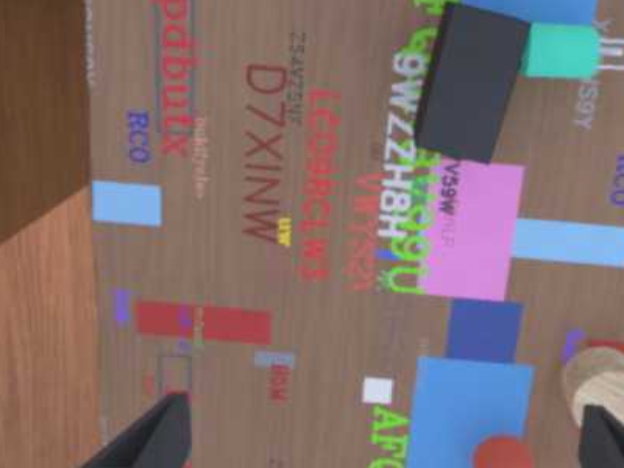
Query: Distance of the spot at pixel (273,63) from the lens?
Result: 0.351 metres.
Query: Give the depth of the box near (468,81) relative to the camera.
Result: 0.296 metres.
Query: What's the 3D distance the spot at pixel (523,415) to the box near (468,81)?
Result: 0.227 metres.
Query: Where along the depth axis is the cylinder near (606,386), counting from the camera?
Result: 0.371 metres.
Query: Say the depth of the plug near (567,52).
Result: 0.297 metres.
